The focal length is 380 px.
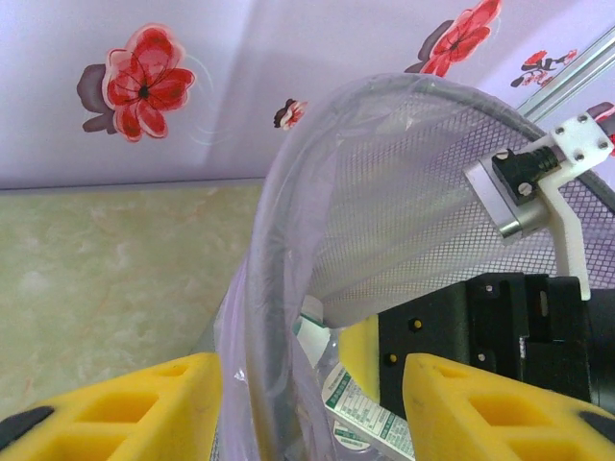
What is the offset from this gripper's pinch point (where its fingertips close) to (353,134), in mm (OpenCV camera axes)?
(18, -70, 65)

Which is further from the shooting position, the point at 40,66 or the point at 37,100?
the point at 37,100

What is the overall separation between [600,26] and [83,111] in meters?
0.636

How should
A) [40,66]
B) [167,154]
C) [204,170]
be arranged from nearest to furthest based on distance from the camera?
[40,66], [167,154], [204,170]

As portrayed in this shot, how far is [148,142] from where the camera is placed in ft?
1.207

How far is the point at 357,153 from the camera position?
181mm

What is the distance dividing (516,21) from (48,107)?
1.590ft

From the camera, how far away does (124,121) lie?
1.102 ft

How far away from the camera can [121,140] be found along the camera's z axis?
1.157 ft

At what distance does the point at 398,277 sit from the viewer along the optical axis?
307 millimetres

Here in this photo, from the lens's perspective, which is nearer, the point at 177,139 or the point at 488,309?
the point at 488,309

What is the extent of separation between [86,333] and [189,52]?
244mm

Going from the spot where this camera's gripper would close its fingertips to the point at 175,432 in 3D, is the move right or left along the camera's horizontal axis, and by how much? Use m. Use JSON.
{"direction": "left", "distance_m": 0.024}

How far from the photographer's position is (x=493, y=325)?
0.140 metres

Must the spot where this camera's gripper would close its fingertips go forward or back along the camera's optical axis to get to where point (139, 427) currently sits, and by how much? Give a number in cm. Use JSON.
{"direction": "back", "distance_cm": 3.7}

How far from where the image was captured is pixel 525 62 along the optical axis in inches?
20.18

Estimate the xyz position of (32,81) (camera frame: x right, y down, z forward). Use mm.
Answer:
(-201, -109, 273)

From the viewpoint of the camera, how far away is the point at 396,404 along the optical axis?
0.481 feet

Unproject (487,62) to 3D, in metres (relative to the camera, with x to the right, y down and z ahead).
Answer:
(0.230, -0.214, 0.478)

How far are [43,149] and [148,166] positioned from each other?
0.094m

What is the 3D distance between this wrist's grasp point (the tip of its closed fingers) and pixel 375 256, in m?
0.209

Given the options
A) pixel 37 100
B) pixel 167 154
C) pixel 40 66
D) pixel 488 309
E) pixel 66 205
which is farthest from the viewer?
pixel 167 154

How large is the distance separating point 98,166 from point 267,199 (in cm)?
33.8

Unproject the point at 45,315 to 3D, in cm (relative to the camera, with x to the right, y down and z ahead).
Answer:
(-20.9, 6.8, 29.9)

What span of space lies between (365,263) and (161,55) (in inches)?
9.09

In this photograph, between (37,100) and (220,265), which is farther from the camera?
(220,265)

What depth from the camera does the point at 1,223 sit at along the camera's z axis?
1.042 feet
